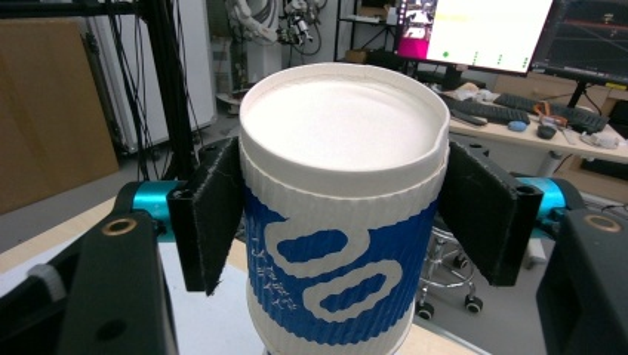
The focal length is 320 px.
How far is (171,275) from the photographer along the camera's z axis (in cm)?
58.3

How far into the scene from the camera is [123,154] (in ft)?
6.852

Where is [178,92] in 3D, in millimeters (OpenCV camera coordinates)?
(-592, -368, 1398)

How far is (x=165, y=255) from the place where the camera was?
626 millimetres

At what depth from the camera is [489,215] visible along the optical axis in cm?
8.1

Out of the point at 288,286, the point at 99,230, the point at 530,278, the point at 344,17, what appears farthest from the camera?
the point at 344,17

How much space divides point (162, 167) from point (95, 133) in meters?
0.416

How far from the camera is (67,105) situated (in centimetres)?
168.5

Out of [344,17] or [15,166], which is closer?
[15,166]

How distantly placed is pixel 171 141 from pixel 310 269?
1594 mm

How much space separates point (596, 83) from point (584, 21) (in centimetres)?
25.8

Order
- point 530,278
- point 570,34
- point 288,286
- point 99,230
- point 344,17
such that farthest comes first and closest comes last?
point 344,17
point 530,278
point 570,34
point 288,286
point 99,230

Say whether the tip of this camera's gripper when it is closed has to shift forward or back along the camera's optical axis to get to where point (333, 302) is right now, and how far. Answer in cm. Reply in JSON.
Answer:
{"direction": "back", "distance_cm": 2.4}

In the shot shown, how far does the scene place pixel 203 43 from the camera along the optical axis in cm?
229.8

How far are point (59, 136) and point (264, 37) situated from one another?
1.792m

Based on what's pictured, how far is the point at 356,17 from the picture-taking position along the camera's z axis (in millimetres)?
2936

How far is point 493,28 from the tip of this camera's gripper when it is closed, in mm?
1601

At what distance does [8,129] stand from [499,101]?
7.676 feet

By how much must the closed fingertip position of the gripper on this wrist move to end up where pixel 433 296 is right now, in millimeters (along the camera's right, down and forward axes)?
(506, 513, 1276)

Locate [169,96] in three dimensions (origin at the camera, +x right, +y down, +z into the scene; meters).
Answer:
(-0.627, -0.347, 1.390)

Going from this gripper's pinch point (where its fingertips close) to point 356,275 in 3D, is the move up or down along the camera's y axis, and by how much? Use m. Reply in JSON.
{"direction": "down", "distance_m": 0.019}

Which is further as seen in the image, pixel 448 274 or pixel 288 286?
pixel 448 274

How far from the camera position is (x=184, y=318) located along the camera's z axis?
0.513m

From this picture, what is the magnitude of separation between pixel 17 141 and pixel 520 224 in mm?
2131

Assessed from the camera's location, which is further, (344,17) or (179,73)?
(344,17)

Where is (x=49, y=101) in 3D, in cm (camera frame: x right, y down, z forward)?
(-134.4, -38.4, 162.1)

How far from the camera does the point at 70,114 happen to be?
1710mm
